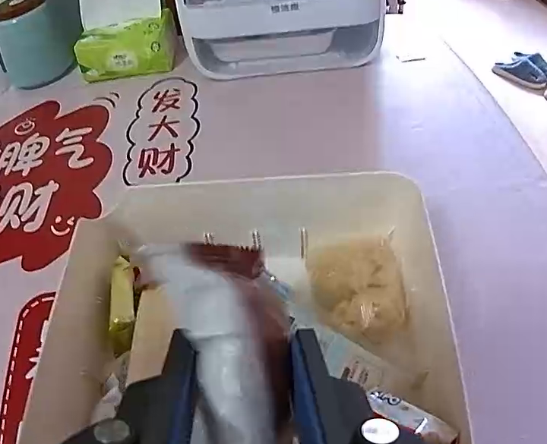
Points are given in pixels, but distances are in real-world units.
The spot at x=9, y=131 and the spot at x=344, y=401 sit about six hundred twenty-two millimetres from each other.
From the camera's viewpoint, the farther of the cream bin at x=437, y=306 and the spot at x=344, y=401 is the cream bin at x=437, y=306.
The segment joining the cream bin at x=437, y=306 and the spot at x=413, y=244 has a length of sixty-five millimetres.
Of the spot at x=264, y=71 and the packet at x=232, y=382, the one nearer the lens is the packet at x=232, y=382.
